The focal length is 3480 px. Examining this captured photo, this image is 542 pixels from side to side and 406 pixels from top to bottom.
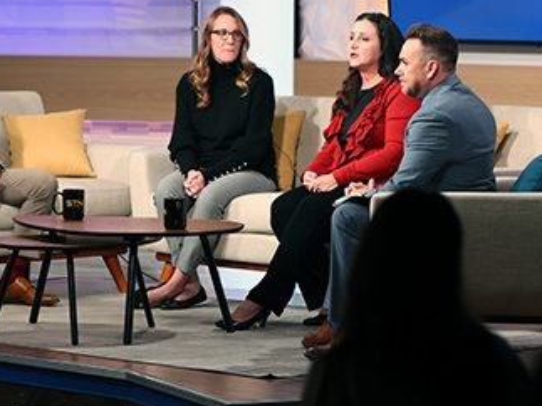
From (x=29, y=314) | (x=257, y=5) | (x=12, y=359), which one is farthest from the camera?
(x=257, y=5)

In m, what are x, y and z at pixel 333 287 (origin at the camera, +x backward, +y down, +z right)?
(-10.97, 0.27, 0.20)

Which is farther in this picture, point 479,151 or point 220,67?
point 220,67

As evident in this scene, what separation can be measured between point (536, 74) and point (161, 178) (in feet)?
7.89

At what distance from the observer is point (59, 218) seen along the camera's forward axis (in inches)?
468

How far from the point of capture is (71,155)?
14.0 m

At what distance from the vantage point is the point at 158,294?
500 inches

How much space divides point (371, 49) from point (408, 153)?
1178 millimetres

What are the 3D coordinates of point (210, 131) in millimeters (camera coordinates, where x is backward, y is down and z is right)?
(-12991, -266, -225)

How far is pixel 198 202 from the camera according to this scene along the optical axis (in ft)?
41.5

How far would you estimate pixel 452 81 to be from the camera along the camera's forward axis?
1091cm

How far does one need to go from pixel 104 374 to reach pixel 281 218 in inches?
84.9

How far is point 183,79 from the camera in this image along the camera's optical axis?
13.2 metres

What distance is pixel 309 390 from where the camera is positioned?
4.13 m

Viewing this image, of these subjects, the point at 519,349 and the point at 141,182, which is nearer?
the point at 519,349

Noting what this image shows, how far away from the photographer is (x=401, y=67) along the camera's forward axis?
1101 cm

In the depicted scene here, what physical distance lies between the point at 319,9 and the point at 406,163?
18.9ft

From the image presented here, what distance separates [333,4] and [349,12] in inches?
4.9

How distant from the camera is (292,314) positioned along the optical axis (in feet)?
42.0

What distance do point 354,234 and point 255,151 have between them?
74.5 inches

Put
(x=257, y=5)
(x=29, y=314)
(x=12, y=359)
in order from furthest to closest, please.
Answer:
(x=257, y=5), (x=29, y=314), (x=12, y=359)

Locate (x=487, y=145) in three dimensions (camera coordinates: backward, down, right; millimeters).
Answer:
(-11045, -183, 685)

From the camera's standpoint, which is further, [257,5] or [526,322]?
[257,5]
